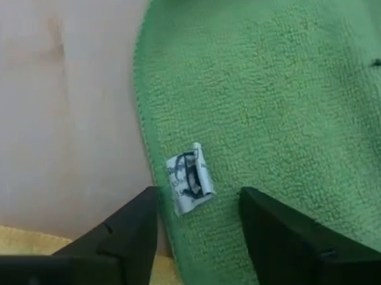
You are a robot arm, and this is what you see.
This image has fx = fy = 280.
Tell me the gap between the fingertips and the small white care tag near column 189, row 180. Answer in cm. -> It's 0.7 cm.
